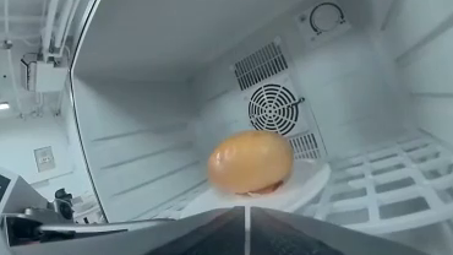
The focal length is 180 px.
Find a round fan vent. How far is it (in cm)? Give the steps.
Position in the image: (272, 104)
Opposite edges: (250, 103), (298, 113)
Size in pixels = √((298 − 250)² + (113 − 103)²) = 49 px
Real size ≈ 7.9 cm
Depth = focal length × real size / size in pixels = 180 × 7.9 / 49 = 29.0 cm
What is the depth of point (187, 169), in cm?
32.7
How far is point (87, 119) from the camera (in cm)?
21.3
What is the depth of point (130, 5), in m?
0.156
